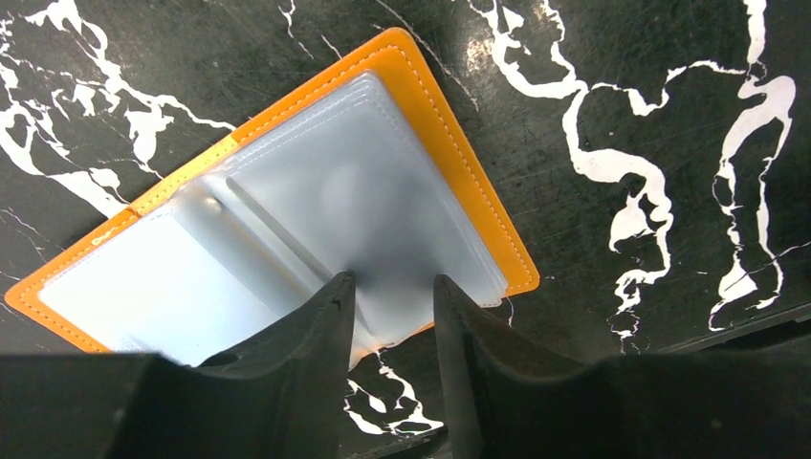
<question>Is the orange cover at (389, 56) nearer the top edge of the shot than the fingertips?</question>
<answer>yes</answer>
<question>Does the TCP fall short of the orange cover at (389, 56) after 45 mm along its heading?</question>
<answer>no</answer>
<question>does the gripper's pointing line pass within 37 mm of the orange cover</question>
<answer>no</answer>
